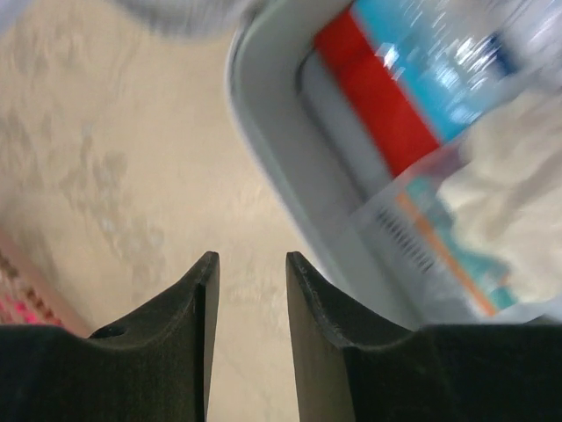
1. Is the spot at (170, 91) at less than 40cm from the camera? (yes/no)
Yes
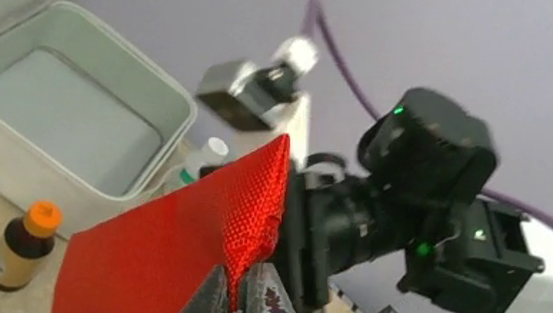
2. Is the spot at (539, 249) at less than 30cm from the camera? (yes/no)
No
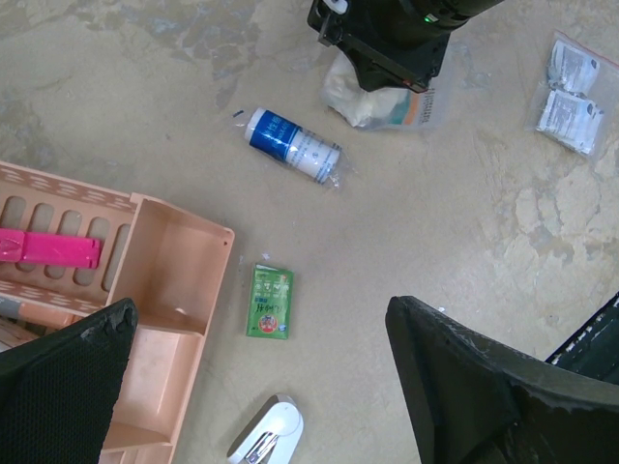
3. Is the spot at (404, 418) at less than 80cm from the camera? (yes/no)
Yes
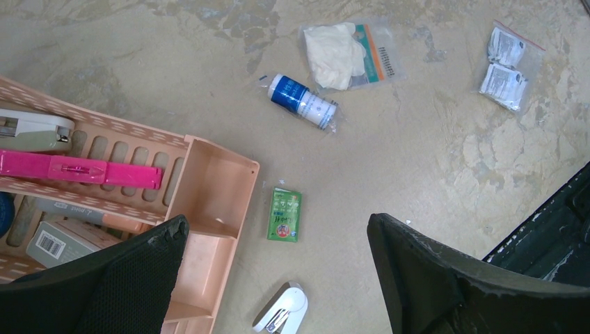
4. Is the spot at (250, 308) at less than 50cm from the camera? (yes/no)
Yes
